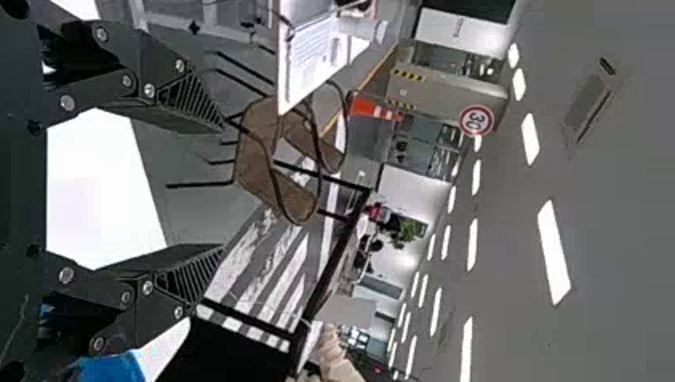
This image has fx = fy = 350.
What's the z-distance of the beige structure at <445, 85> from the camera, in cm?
~776.4 centimeters

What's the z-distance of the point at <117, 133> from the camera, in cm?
~49.5 centimeters

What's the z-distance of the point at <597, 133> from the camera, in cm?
~330.3 centimeters

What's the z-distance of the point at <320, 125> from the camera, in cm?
~419.9 centimeters

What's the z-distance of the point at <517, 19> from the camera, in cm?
~816.7 centimeters

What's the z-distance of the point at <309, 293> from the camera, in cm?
~626.0 centimeters

